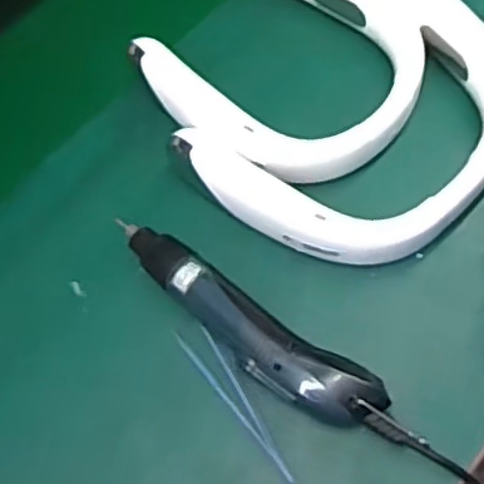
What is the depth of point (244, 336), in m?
0.480
